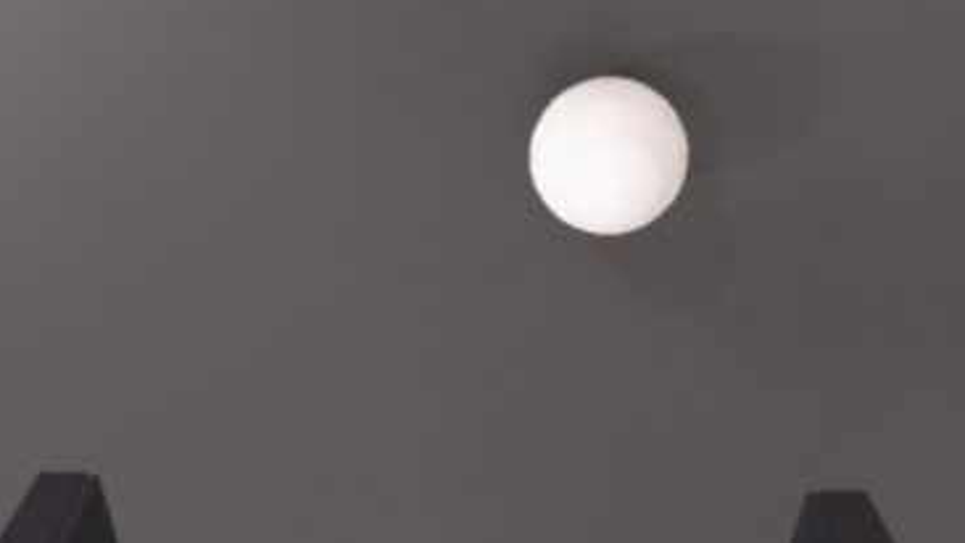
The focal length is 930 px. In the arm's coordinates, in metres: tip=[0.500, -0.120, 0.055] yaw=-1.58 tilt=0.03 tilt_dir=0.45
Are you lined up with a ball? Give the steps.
Ball: pixel (607, 156)
Spot straight below the gripper: (470, 100)
Gap right in the picture ≈ 0.034 m
Gap up in the picture ≈ 0.003 m
Picture right, in the arm's axes = (cos(yaw), sin(yaw)) = (cos(-1.58), sin(-1.58)) = (-0.009, -1.000)
Picture up, in the arm's axes = (-sin(yaw), cos(yaw)) = (1.000, -0.009)
Move = gap right × picture right + gap up × picture up = 0.034 × (-0.009, -1.000) + 0.003 × (1.000, -0.009) = (0.003, -0.034) m
Target = tip + move = (0.500, -0.120) + (0.003, -0.034) = (0.503, -0.154) m
Distance to move = √(0.003² + (-0.034)²) = 0.034 m
Lined up (within 0.02 m)? 0.034 ≥ 0.02, so no
